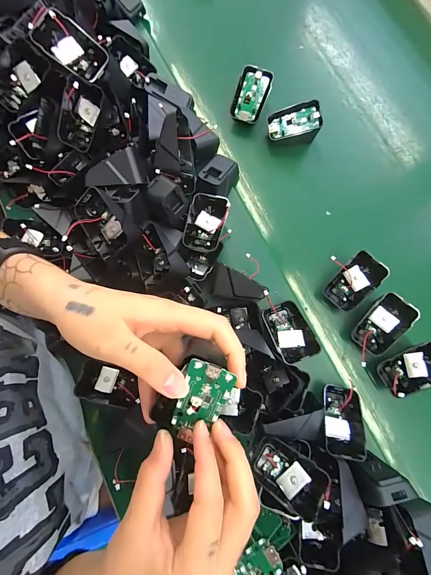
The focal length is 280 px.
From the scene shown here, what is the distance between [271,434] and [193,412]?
0.133 m

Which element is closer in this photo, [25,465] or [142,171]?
[25,465]

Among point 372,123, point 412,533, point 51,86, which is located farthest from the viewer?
point 372,123

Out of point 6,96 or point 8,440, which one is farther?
point 6,96

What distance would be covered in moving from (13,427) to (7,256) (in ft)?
0.453

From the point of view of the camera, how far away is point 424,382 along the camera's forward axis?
1.044 ft

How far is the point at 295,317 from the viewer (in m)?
0.330

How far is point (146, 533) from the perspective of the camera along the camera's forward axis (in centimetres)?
17.1

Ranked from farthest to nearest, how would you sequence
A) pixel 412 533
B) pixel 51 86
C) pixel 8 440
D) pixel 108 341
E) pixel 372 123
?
pixel 372 123, pixel 51 86, pixel 412 533, pixel 8 440, pixel 108 341

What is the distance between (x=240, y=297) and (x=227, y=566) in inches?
8.64

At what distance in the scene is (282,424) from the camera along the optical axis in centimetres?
28.5

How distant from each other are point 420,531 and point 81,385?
1.196ft

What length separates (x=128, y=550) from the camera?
0.554ft

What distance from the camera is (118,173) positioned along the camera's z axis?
309mm

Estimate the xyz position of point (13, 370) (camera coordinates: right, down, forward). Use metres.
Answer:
(-0.165, 0.067, 0.231)

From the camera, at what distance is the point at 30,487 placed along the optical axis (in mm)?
210

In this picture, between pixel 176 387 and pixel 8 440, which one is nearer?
pixel 176 387

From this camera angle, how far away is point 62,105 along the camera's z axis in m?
0.317

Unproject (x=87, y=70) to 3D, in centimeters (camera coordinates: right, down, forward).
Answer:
(-14.4, -24.3, 31.9)

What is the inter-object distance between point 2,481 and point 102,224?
0.232 m

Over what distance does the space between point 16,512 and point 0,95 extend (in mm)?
409

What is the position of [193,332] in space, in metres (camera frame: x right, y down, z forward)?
(-0.015, 0.031, 0.195)

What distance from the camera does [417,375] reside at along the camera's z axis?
323 mm
